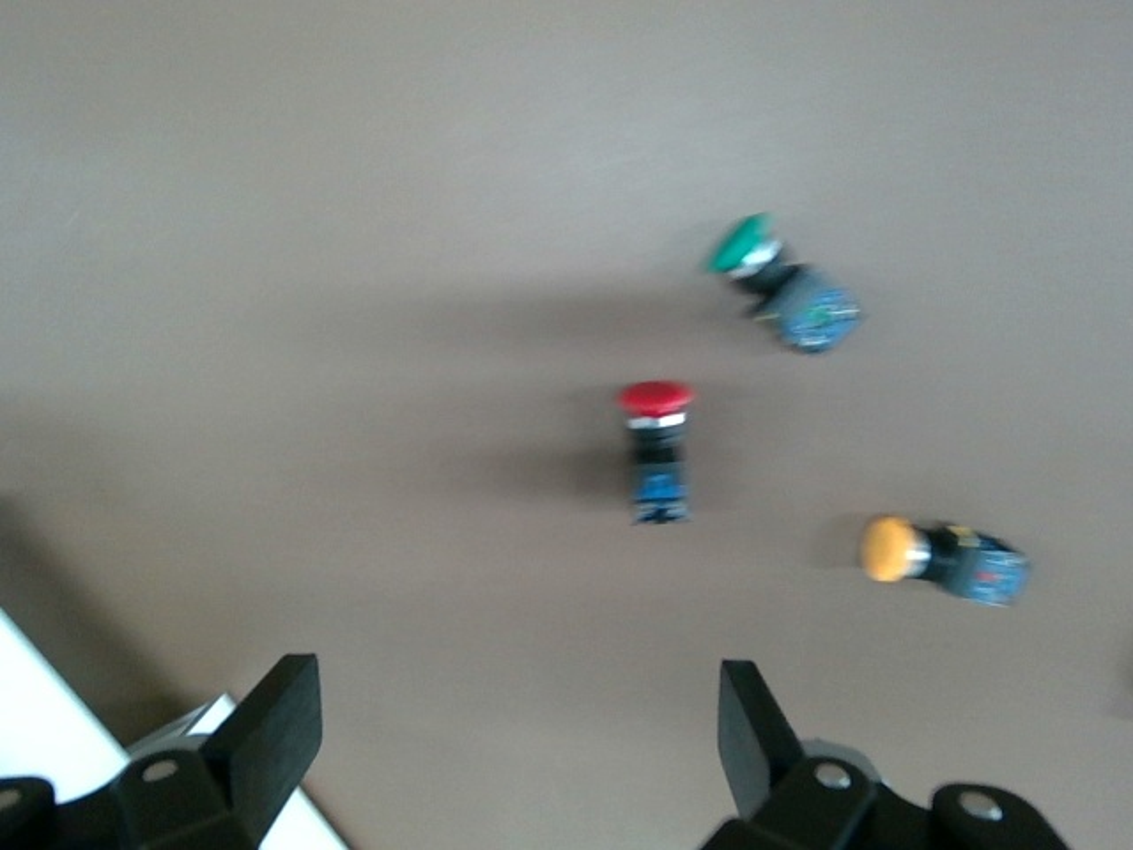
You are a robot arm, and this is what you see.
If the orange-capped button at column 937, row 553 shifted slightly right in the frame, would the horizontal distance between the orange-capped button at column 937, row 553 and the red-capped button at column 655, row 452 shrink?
No.
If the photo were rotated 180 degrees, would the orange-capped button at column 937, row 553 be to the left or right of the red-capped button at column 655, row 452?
Left.
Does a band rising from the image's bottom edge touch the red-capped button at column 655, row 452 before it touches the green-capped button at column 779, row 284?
Yes.
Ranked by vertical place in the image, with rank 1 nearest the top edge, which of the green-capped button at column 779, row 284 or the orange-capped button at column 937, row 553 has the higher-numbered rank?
The orange-capped button.
